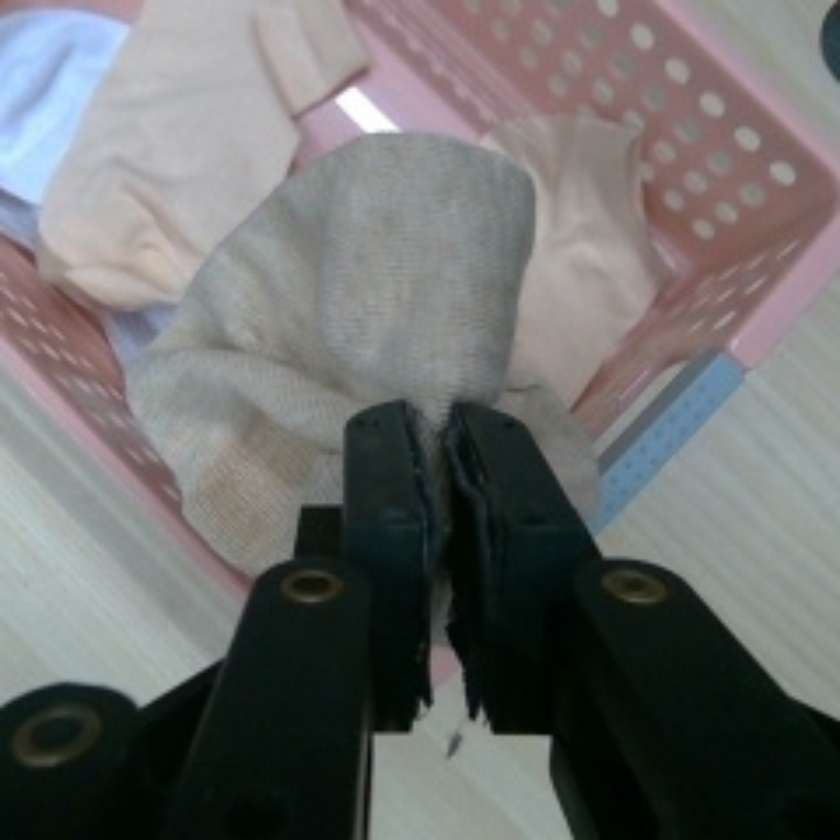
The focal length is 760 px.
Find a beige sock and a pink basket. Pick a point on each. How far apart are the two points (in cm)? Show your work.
Beige sock: pixel (593, 274), depth ≈ 28.9 cm
Pink basket: pixel (757, 204), depth ≈ 24.7 cm
Offset across the image ≈ 4.4 cm
Depth offset = 28.9 − 24.7 = 4.2 cm
Straight-line distance = √(offset across the image² + depth offset²) = √(4.4² + 4.2²) = 6.1 cm
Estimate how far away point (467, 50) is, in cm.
29.6
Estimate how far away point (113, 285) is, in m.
0.261
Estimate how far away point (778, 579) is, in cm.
29.1
